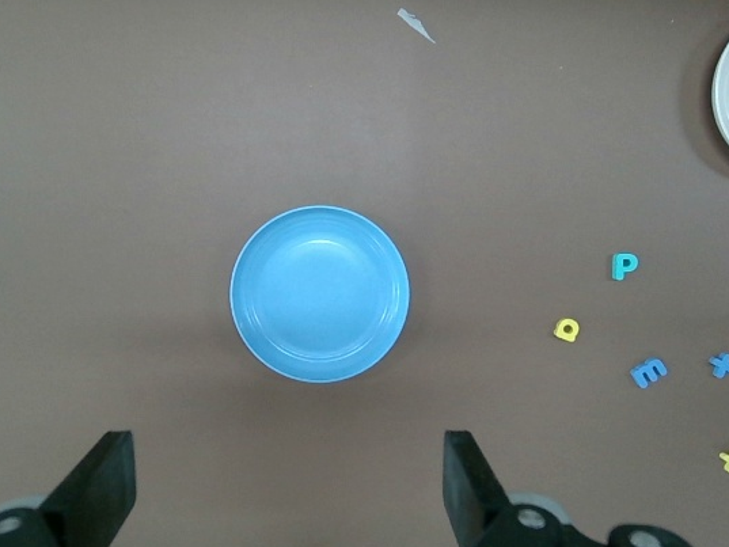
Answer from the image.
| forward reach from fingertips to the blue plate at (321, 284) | 17 in |
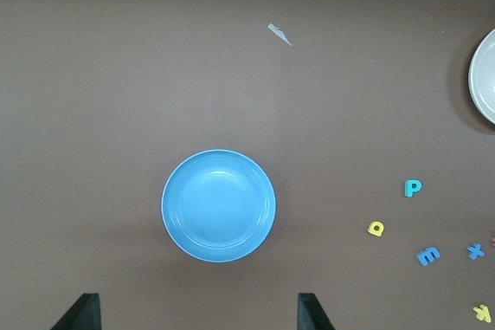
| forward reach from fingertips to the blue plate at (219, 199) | 17 in |
